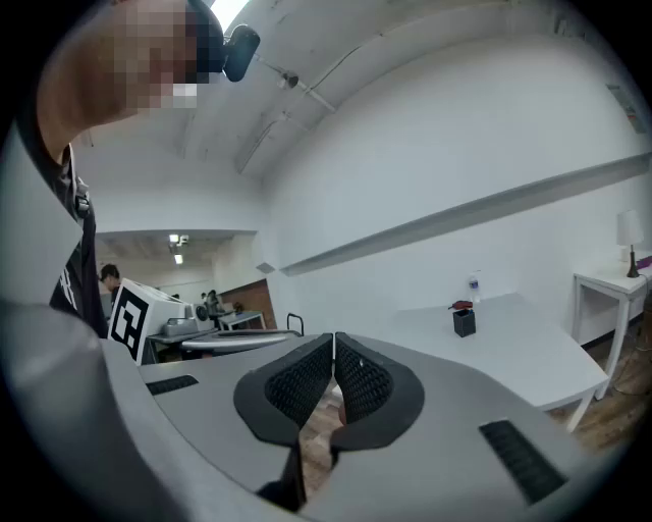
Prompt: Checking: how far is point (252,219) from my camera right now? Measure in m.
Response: 2.091 meters

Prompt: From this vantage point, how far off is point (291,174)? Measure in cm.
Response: 181.8 centimeters

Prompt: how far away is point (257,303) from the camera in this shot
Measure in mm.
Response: 3023 millimeters

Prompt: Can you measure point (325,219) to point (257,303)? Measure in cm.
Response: 254.4 centimeters

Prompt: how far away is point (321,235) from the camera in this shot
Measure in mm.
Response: 1528 millimeters

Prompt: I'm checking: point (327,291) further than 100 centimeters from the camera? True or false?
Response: True

